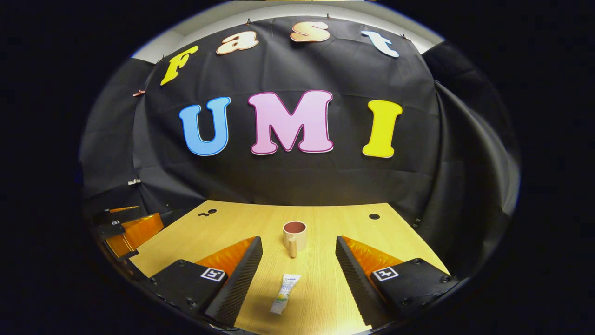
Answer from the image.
**Estimate the depth separation of the point at (171, 143) relative to the point at (321, 246). Answer in centimetres.**
19.6 cm

**Distance from camera: which is greater, the point at (178, 151) or the point at (239, 71)?**
the point at (178, 151)

**Does the point at (231, 117) sit beyond the 33 cm mark from the camera?**
yes

**Depth estimate for the point at (339, 126), please. Answer in centimetres.**
61.2 cm

**Need depth of the point at (234, 85) from the camera. Answer in centimetres.**
54.6 cm

